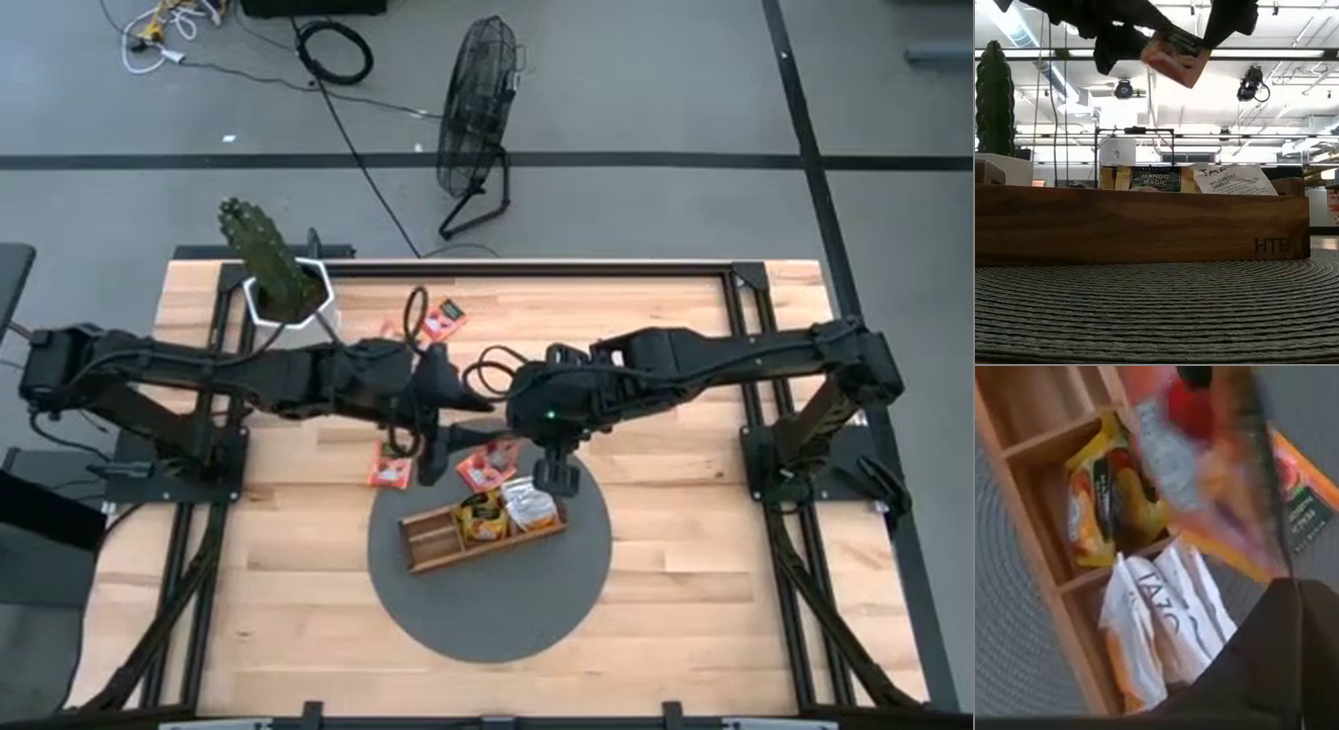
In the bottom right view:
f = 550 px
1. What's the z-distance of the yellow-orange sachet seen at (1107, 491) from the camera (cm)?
Close to 30.2 centimeters.
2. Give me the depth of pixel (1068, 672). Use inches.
13.2 inches.
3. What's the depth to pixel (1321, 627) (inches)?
That's 3.2 inches.
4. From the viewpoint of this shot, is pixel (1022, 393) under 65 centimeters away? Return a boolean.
True
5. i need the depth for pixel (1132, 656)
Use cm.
That's 26.8 centimeters.
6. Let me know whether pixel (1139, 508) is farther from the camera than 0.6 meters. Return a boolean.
False
